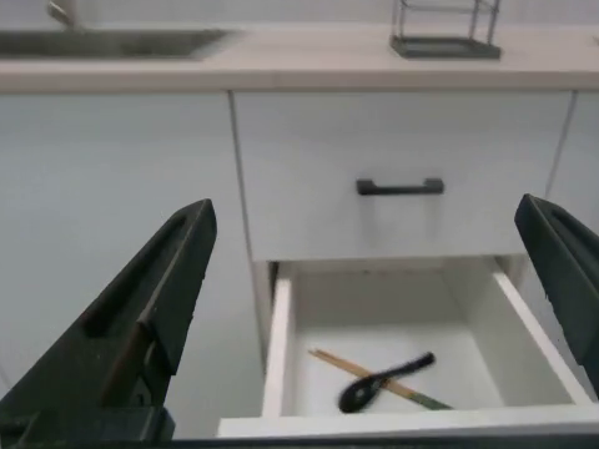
Operator: Tell me the depth offset from the surface at (579,394) to the surface at (180,57). Measure in millimeters. Return JSON.
Robot: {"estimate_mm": 85}
Operator: Find the distance between the surface at (326,247) and the camera. Measure in millimeters. Return JSON.
Robot: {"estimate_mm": 546}
Operator: Give the depth of the surface at (214,112) relative to the camera. Measure in millimeters. Return JSON.
Robot: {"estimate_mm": 461}
Operator: I want to know how far the surface at (315,190) is from the camera. Measure in millimeters. Return JSON.
Robot: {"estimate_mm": 504}
Operator: the camera and the surface at (441,210) less than 220 millimetres apart? Return JSON.
Robot: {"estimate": false}
Operator: What's the distance to the surface at (351,145) from the camera position? Measure in millimeters. Return JSON.
Robot: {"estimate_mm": 474}
